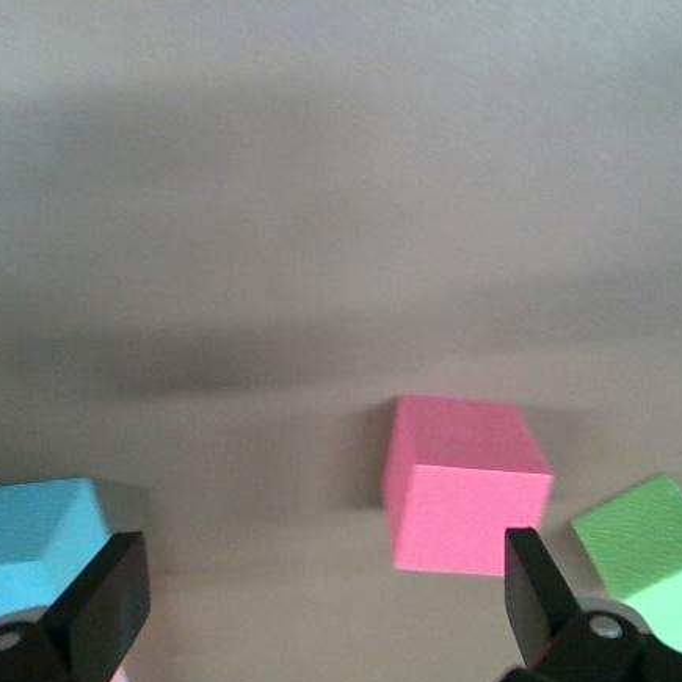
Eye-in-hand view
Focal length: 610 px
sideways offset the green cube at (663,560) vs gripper right 6.1 inches
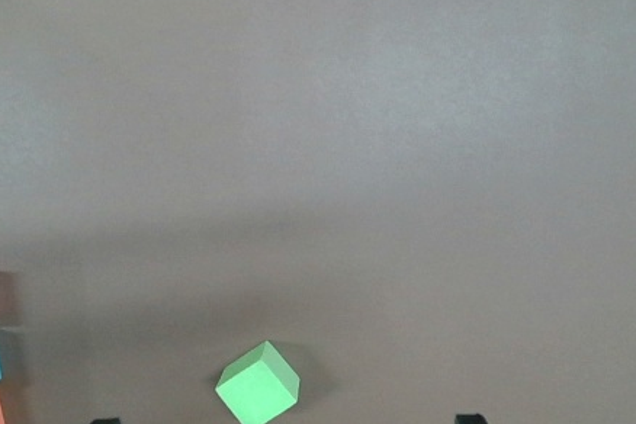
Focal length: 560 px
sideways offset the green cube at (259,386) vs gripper left 2.2 inches
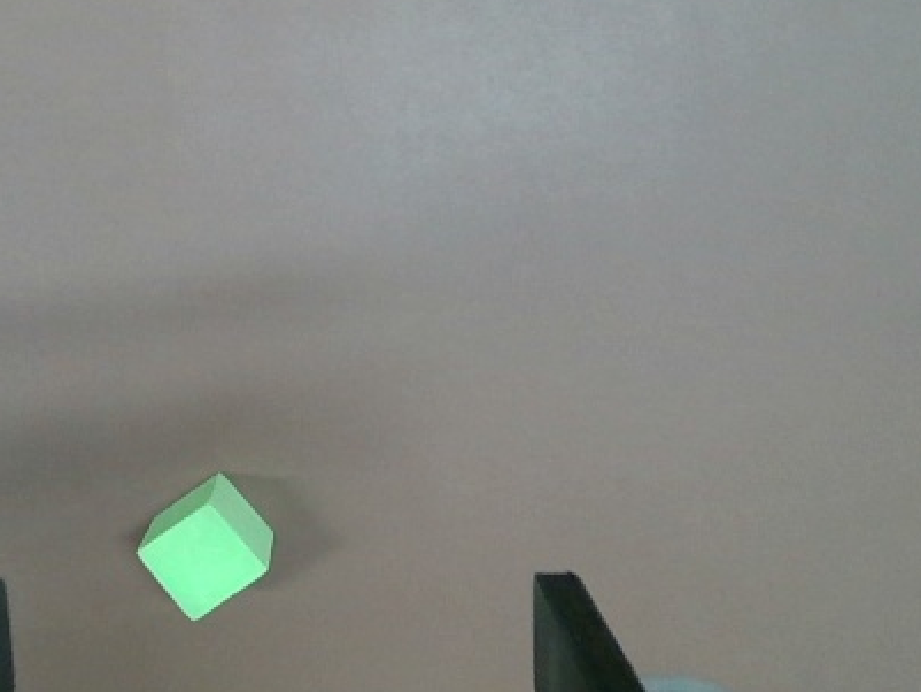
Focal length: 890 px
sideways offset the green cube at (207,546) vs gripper left 2.6 inches
